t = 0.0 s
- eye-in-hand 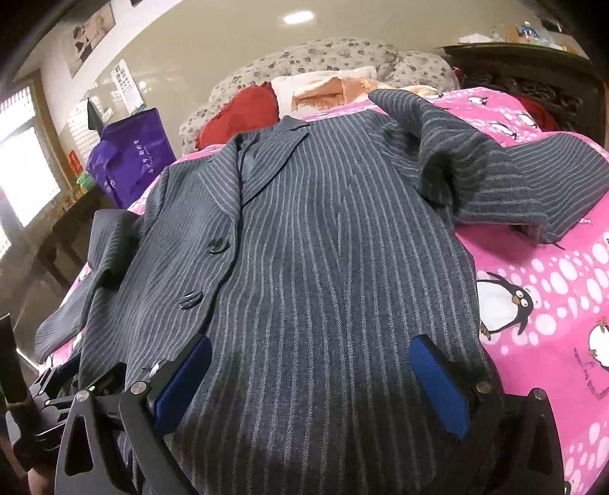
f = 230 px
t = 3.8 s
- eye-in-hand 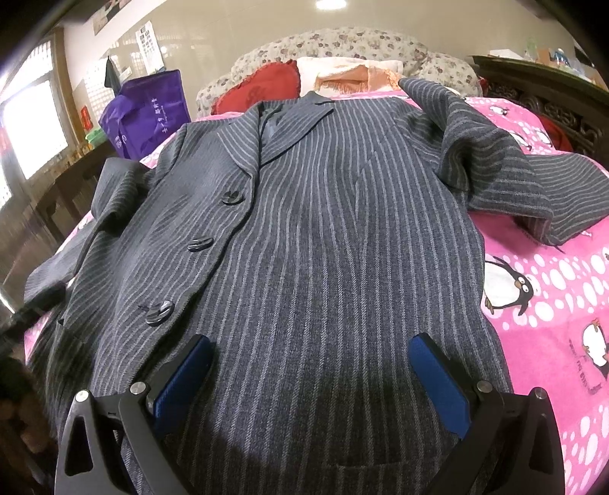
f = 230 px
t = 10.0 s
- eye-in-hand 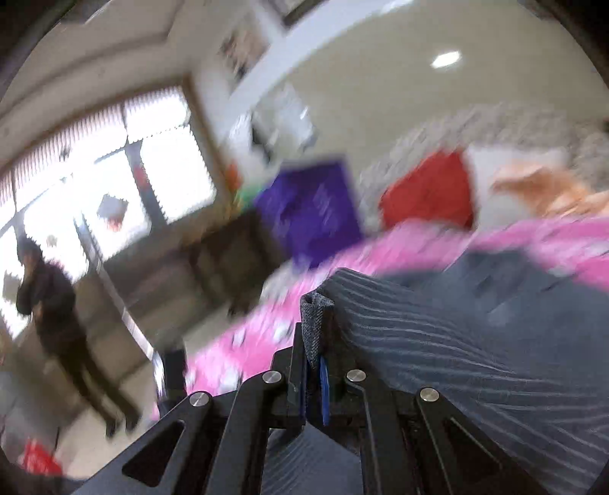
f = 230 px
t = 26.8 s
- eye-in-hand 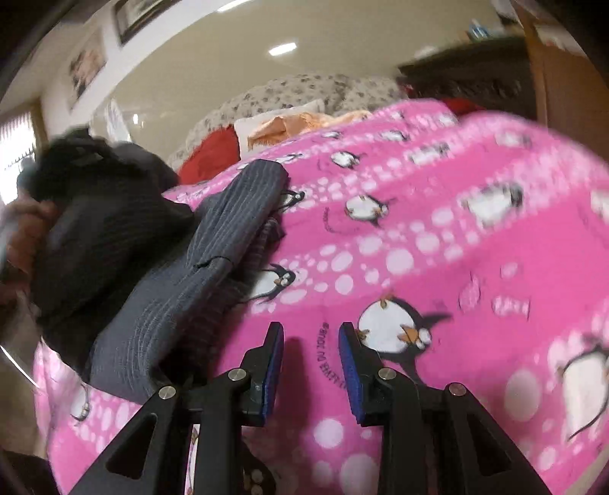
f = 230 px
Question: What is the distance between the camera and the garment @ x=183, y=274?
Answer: About 13.9 centimeters

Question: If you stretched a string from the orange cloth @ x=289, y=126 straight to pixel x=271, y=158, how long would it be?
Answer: About 38.8 centimeters

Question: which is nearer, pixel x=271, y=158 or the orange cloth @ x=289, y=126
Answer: Pixel x=271, y=158

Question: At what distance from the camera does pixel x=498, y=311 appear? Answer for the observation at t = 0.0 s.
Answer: About 10.4 centimeters

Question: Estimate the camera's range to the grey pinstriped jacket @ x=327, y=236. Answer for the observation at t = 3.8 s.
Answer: About 15.0 centimeters

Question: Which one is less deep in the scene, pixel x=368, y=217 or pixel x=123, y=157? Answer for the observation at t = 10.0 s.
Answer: Pixel x=368, y=217

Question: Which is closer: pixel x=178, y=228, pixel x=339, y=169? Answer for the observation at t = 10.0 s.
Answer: Pixel x=339, y=169

